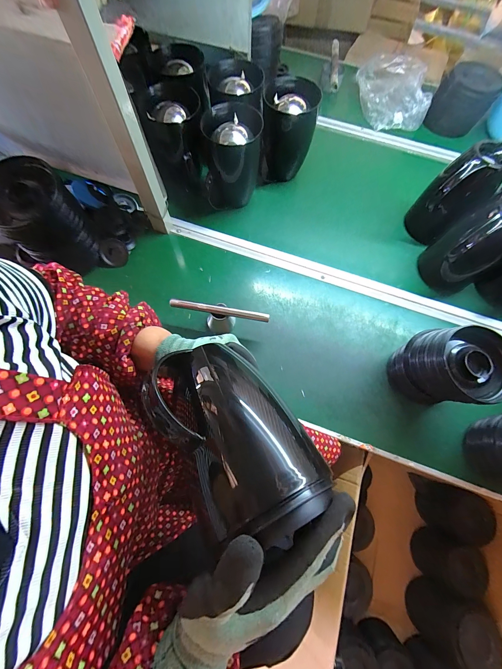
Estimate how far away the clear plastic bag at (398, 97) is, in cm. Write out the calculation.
Opposite edges: (394, 53), (394, 130)
True span ≈ 24.4 cm
Apparent span = 130 - 53 = 77 px
Focal length ≈ 260 px
Depth = focal length · true span / apparent span = 260 · 24.4 / 77 = 82.4 cm
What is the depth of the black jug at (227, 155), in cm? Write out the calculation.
Opposite edges: (231, 102), (231, 209)
True span ≈ 25.1 cm
Apparent span = 209 - 102 = 107 px
Depth = focal length · true span / apparent span = 260 · 25.1 / 107 = 61.0 cm
